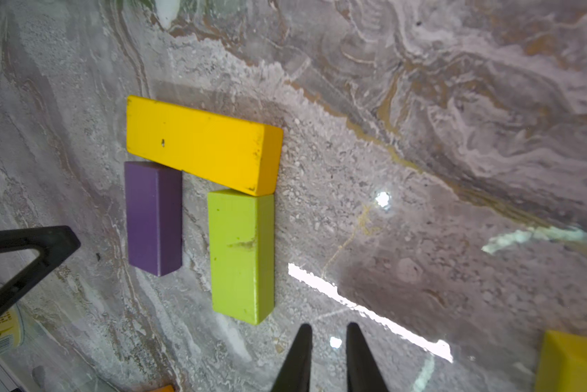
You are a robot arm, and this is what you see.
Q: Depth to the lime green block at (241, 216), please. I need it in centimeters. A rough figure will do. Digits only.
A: 11
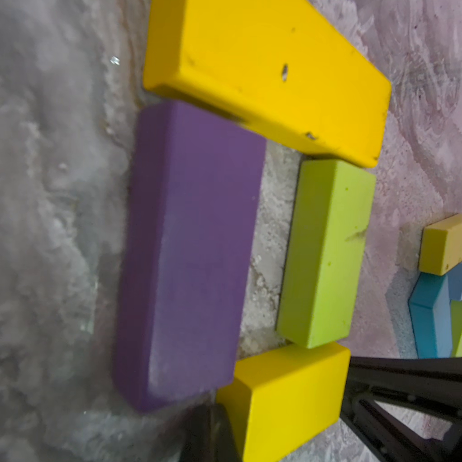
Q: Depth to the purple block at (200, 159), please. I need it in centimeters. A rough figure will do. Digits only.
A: 6
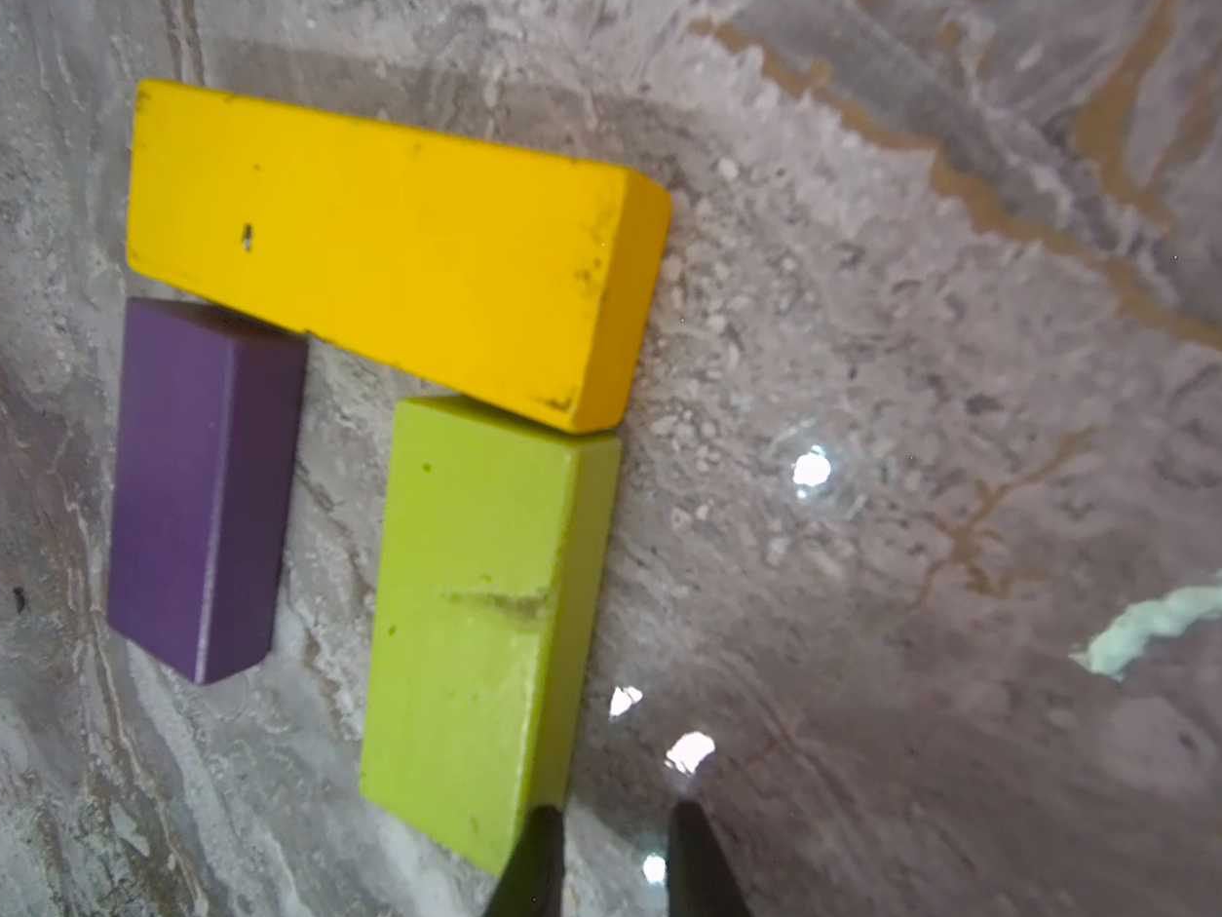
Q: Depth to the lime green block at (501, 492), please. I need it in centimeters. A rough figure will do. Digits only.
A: 9
